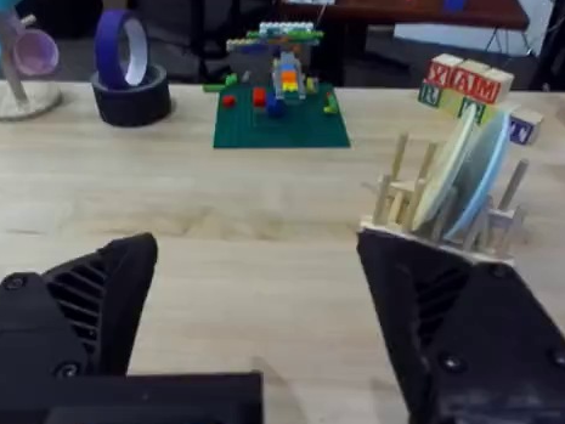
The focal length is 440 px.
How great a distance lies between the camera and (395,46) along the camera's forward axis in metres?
2.684

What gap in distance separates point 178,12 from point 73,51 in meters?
1.149

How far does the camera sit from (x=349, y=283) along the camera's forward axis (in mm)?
371

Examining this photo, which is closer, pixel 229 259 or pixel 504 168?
pixel 229 259

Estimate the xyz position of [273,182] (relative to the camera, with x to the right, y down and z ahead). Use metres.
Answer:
(-0.009, -0.031, 0.469)

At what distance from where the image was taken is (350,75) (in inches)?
92.27

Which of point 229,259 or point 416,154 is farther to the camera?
point 416,154

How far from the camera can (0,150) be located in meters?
0.496

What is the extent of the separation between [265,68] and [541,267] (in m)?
0.440

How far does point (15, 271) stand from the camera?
0.364 meters

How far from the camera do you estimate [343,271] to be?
15.01 inches

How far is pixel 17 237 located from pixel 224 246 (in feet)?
0.625

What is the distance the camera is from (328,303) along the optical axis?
0.356m

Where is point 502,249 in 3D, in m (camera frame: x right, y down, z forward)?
(0.191, 0.033, 0.401)

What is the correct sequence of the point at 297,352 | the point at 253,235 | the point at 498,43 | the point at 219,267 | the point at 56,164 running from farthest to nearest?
the point at 498,43
the point at 56,164
the point at 253,235
the point at 219,267
the point at 297,352

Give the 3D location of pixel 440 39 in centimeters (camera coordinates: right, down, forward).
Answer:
(96.1, -105.7, 277.3)

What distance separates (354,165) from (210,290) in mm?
226

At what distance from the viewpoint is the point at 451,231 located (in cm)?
35.6

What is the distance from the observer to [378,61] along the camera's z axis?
2511 mm

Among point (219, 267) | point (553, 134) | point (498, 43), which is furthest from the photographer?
point (498, 43)

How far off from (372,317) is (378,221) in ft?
0.316

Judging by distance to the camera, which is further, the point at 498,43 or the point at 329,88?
the point at 498,43

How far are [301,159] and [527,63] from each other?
8.394 ft
